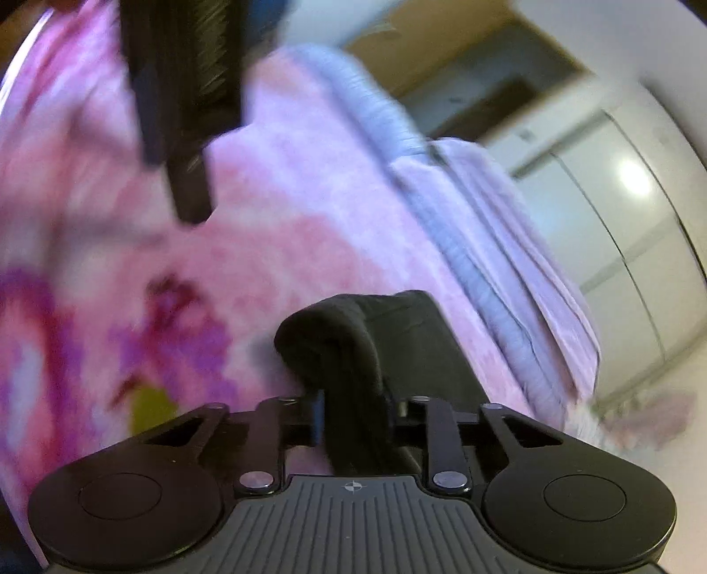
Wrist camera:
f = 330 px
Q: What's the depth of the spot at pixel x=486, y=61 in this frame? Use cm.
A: 210.5
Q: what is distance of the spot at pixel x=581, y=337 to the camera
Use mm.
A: 602
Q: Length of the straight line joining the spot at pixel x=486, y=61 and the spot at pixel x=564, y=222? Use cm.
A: 155.7
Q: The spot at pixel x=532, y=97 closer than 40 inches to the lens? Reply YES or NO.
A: NO
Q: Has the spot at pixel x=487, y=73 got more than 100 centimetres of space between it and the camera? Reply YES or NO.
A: YES
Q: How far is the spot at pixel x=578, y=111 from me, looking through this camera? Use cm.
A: 174.9
